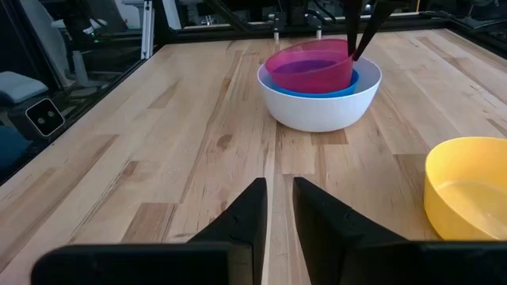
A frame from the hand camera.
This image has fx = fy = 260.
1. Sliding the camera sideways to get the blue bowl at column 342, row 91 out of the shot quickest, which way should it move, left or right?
left
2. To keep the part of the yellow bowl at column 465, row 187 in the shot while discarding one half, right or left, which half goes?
left
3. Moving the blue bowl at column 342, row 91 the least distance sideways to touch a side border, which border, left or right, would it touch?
right
